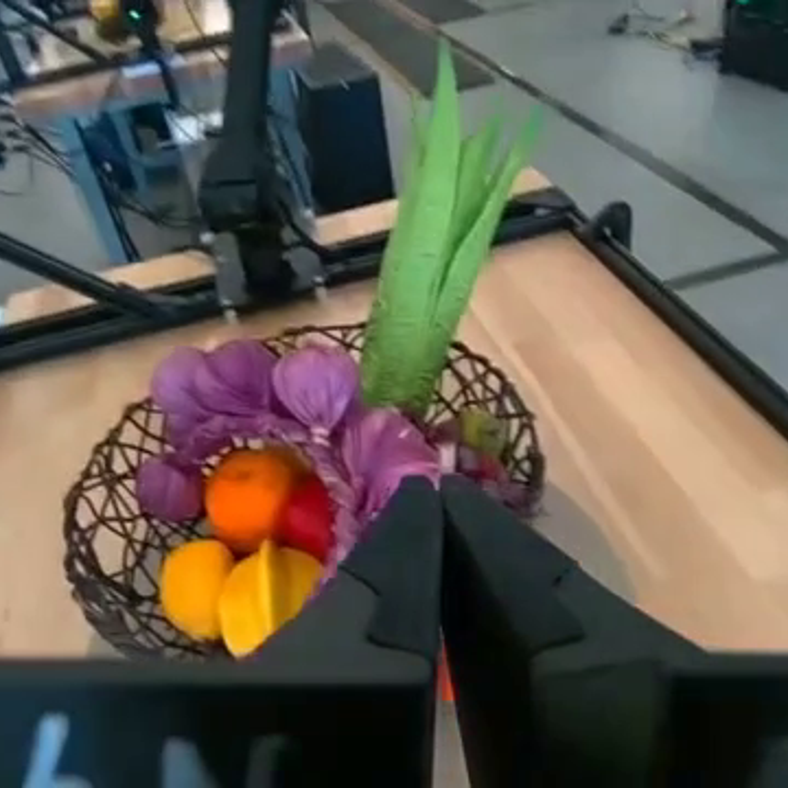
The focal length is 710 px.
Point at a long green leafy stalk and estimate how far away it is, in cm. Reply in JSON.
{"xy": [456, 184], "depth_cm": 48.3}
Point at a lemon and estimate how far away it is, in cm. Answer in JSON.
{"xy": [200, 565], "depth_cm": 47.9}
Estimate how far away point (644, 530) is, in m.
0.51
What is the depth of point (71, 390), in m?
0.77
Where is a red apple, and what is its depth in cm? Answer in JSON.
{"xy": [307, 522], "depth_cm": 48.7}
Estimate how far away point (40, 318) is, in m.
0.86
